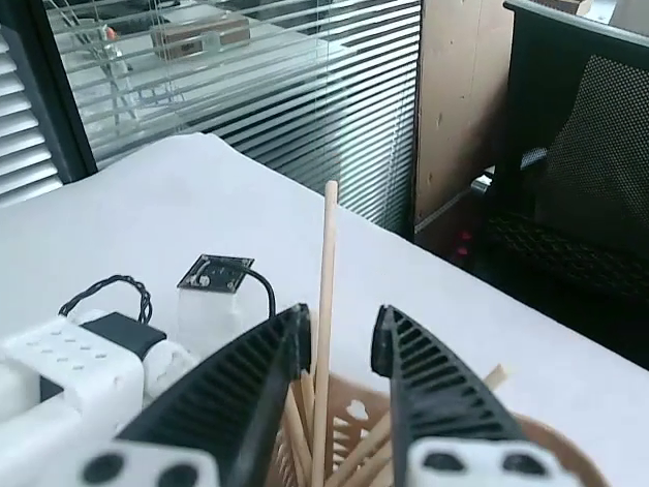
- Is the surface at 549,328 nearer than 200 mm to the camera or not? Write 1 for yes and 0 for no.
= 0
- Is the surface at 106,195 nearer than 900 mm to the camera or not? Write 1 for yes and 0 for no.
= 1
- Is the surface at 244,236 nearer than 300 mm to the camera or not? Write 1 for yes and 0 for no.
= 0
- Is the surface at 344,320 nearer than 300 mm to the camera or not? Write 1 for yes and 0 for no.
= 0
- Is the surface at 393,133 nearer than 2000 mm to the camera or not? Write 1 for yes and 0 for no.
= 1
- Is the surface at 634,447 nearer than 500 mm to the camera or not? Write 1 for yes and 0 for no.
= 1
